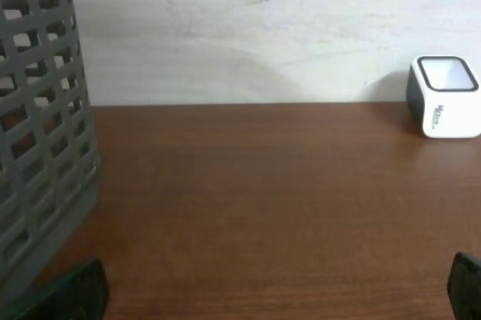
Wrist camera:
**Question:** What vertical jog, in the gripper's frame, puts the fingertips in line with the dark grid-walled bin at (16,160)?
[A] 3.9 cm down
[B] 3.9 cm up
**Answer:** A

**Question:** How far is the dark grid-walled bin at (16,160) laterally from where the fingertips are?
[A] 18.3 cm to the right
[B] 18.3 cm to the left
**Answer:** B

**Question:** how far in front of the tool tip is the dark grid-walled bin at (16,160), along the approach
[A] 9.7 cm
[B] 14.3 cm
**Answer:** B

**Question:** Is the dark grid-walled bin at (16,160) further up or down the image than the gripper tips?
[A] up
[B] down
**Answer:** A

